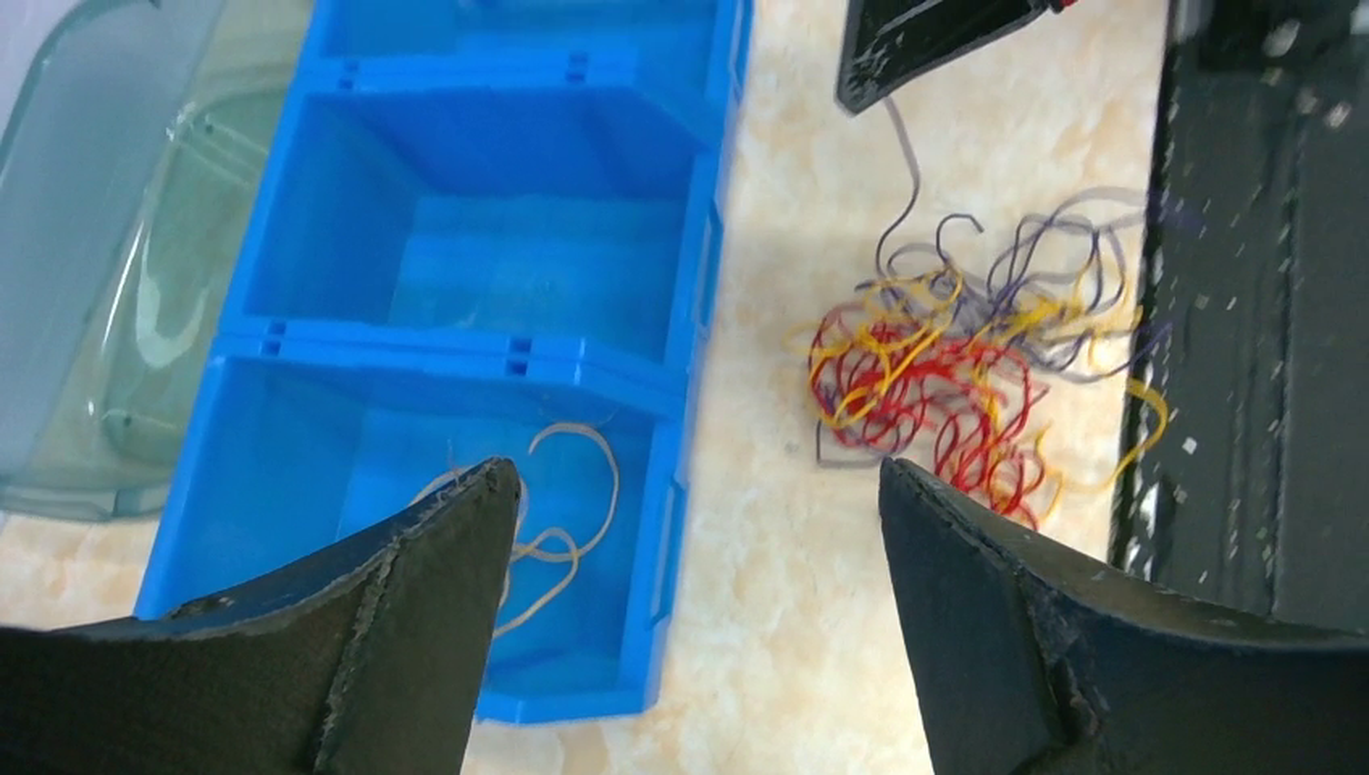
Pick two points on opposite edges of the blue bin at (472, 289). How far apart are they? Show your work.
Physical span ≈ 24.7 cm
Edge pixels: (227, 298), (699, 372)
Apparent span = √((699 - 227)² + (372 - 298)²) = 478 px
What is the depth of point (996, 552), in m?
0.093
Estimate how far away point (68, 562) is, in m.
0.474
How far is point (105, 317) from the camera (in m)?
0.514
